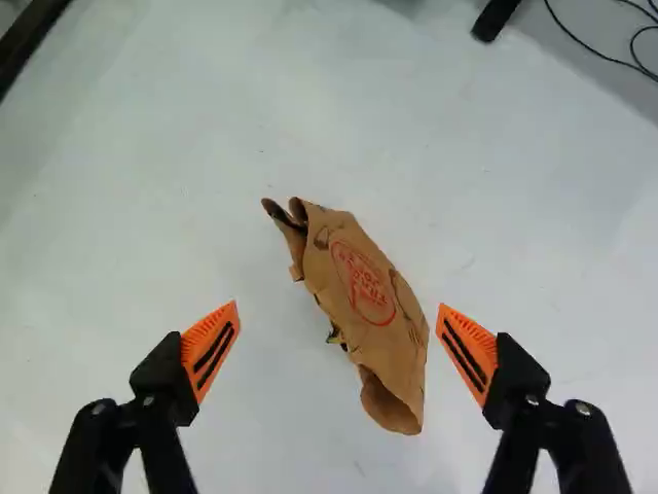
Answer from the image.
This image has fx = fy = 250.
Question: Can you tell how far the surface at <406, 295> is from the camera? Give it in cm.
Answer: roughly 54.5 centimeters

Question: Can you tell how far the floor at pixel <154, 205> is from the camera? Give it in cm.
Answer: roughly 65.6 centimeters

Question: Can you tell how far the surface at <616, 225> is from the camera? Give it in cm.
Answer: roughly 62.1 centimeters

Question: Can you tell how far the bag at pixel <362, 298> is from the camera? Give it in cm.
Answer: roughly 41.5 centimeters

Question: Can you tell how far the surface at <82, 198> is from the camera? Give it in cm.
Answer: roughly 66.2 centimeters

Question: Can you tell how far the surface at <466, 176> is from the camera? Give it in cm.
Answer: roughly 63.9 centimeters

